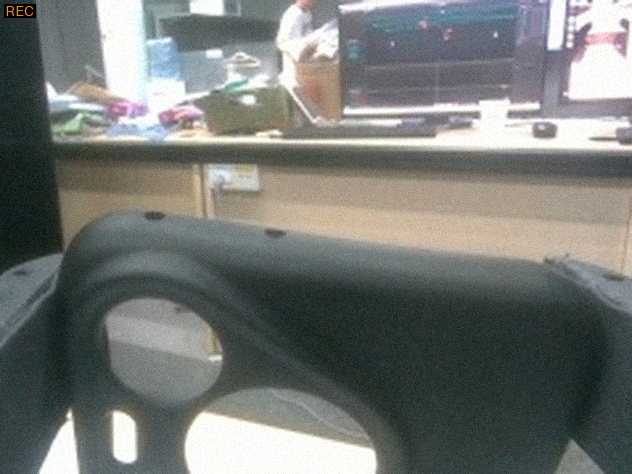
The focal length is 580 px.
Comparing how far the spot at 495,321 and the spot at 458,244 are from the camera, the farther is the spot at 458,244.
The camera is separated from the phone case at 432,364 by 0.08 m.
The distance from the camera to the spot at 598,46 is 1.66 m.
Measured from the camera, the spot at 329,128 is 1.76 m away.
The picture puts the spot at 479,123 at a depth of 1.75 m.
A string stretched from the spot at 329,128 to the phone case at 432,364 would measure 1.71 m.
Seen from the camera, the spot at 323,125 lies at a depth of 1.79 m.
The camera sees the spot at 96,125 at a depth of 1.94 m.
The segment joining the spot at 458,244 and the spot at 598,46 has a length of 0.67 m.
